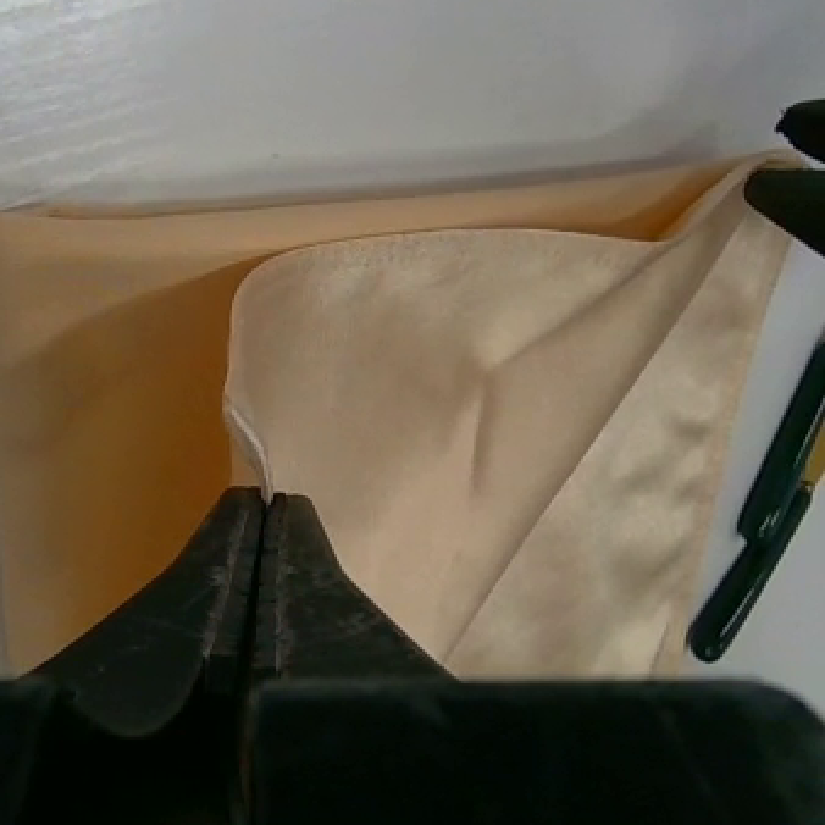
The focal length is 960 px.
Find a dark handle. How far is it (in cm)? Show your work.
Location: (733, 596)
Edge pixels: (696, 657), (806, 484)
Size in the image = √((806 − 696)² + (657 − 484)²) = 205 px
Physical size ≈ 8.3 cm
Depth = focal length × physical size / size in the image = 960 × 8.3 / 205 = 38.9 cm
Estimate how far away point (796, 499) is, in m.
0.378
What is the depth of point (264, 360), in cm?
20.0
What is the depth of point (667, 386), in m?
0.296
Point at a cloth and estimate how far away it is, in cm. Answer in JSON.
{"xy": [489, 374], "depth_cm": 24.3}
